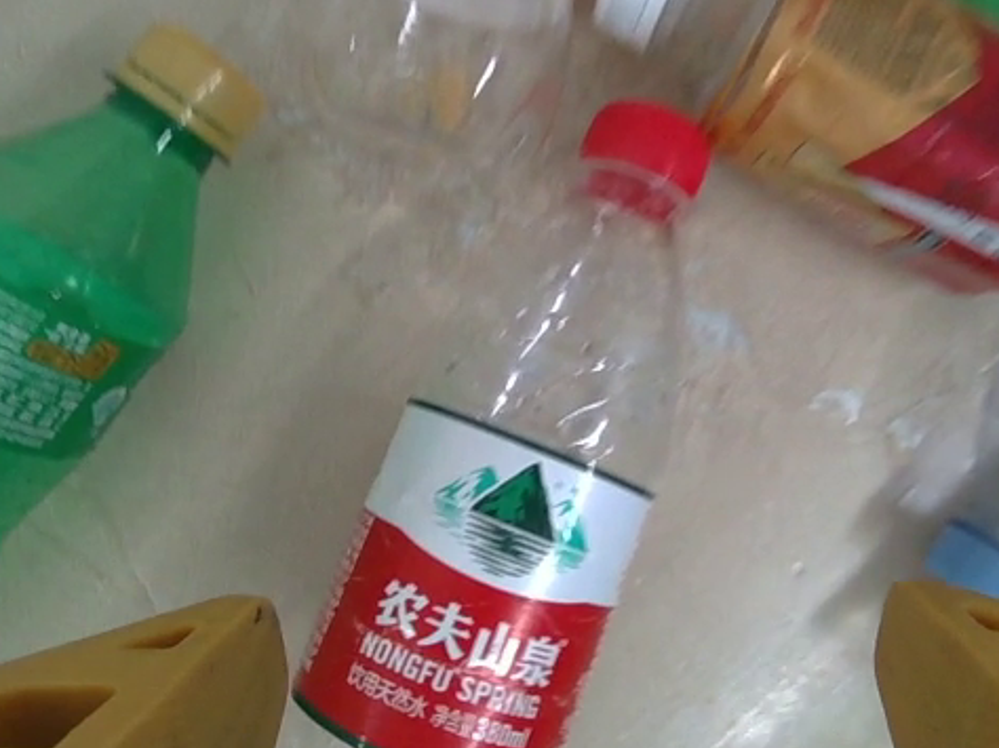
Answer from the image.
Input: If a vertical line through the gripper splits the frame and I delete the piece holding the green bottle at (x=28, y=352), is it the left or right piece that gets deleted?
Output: Left
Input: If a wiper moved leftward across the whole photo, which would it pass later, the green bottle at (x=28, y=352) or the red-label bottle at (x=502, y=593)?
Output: The green bottle
